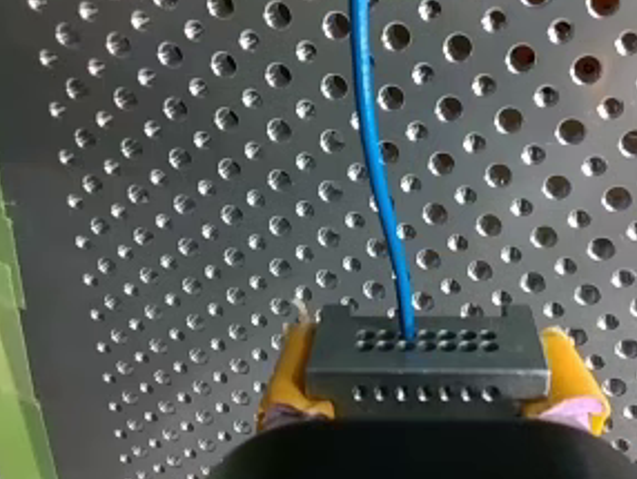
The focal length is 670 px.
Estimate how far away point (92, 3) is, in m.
0.23
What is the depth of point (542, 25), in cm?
20.2
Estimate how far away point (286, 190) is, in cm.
25.4
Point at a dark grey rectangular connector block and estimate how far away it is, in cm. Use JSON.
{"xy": [457, 373], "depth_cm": 11.0}
